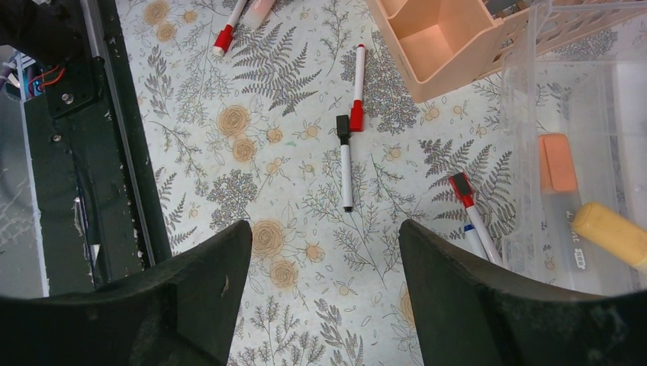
Q: Tell me whether the jaws would still fall short of the black-capped white marker located at <342, 118> once pushed 12 centimetres along their axis.
(a) Yes (b) No
A: a
Q: What's the remaining forward stroke to the yellow highlighter located at <600, 225>?
(a) 6 centimetres (b) 3 centimetres (c) 28 centimetres (d) 13 centimetres
A: b
Q: For alignment with the yellow highlighter located at <600, 225>, is a rightward move of the end effector required?
(a) No (b) Yes
A: b
